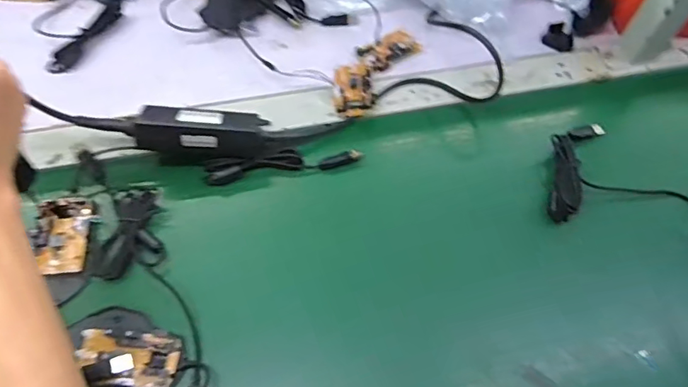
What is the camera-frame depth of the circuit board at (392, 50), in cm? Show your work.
Edges: (360, 61), (413, 35)
True size across the view: about 7.2 cm
Apparent size = sqrt((413 - 360)^2 + (61 - 35)^2) = 59 px
Focal length: about 490 px
Depth = focal length * true size / apparent size = 490 * 7.2 / 59 = 59.8 cm
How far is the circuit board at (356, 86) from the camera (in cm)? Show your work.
Edges: (357, 61), (357, 117)
True size across the view: about 6.3 cm
Apparent size = 117 - 61 = 56 px
Depth = focal length * true size / apparent size = 490 * 6.3 / 56 = 55.1 cm
